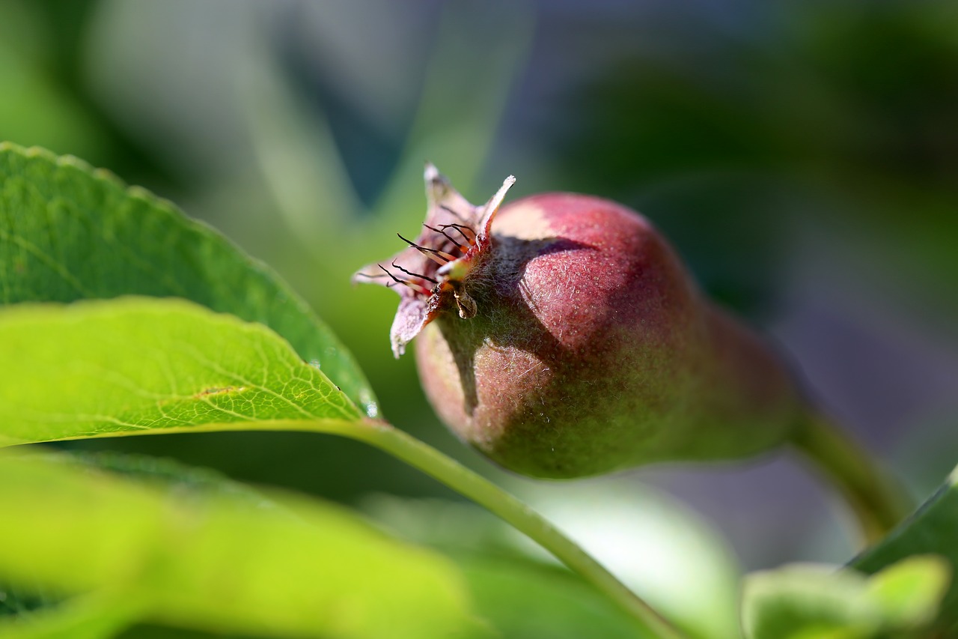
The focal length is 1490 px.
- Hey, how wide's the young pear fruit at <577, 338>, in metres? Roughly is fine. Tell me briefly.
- About 0.02 m.
